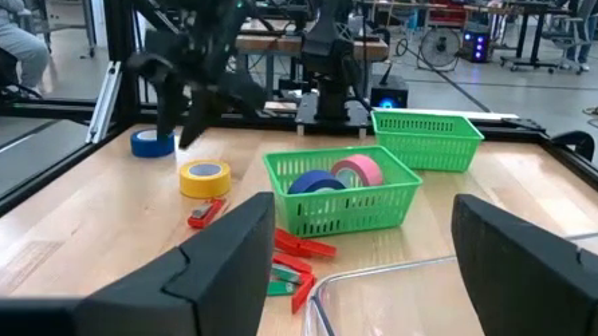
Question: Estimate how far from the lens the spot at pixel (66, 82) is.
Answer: Around 3.23 m.

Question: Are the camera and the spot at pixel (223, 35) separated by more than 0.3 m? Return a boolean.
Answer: True

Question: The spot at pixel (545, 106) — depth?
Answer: Estimated at 3.40 m.

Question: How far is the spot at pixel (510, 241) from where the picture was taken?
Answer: 0.08 m from the camera.

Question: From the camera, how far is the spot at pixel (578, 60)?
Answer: 4.56 m, roughly.

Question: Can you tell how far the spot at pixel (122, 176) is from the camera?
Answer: 0.58 m, roughly.

